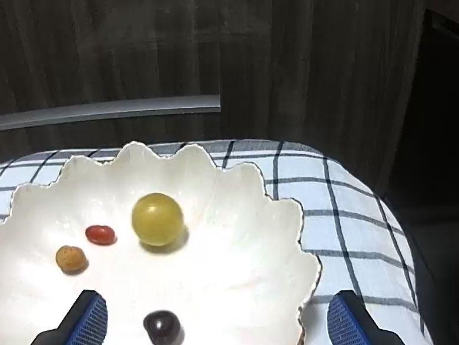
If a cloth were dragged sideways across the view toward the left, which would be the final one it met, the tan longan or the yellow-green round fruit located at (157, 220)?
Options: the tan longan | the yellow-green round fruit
the tan longan
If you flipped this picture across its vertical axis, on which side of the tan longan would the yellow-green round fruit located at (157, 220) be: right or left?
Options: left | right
left
